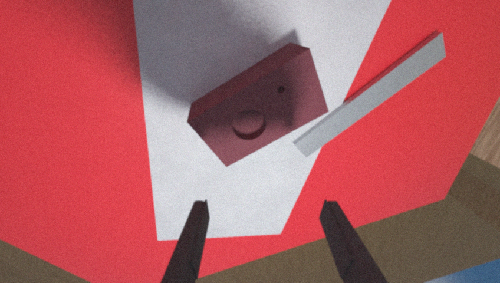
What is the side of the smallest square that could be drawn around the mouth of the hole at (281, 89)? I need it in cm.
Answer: 0.6 centimetres.
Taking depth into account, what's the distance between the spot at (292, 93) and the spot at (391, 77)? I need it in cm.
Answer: 13.4 centimetres.
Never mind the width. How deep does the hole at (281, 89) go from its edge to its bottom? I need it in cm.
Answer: 0.5 centimetres.
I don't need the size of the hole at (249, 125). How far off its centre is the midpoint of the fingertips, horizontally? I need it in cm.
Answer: 1.4 centimetres.
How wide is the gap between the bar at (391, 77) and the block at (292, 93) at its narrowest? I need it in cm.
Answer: 3.8 centimetres.
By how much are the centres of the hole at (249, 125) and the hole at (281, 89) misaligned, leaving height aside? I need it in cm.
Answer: 4.1 centimetres.
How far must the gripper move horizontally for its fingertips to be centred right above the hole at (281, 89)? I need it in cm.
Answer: 5.4 centimetres.
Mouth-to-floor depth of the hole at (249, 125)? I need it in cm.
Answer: 1.0 centimetres.
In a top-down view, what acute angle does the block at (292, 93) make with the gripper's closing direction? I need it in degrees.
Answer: 29°.
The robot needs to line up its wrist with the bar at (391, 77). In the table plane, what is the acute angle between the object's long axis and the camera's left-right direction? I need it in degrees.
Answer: 41°.
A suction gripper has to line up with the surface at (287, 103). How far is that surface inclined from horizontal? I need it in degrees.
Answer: 0°.
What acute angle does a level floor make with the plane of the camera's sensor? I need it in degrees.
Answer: 34°.
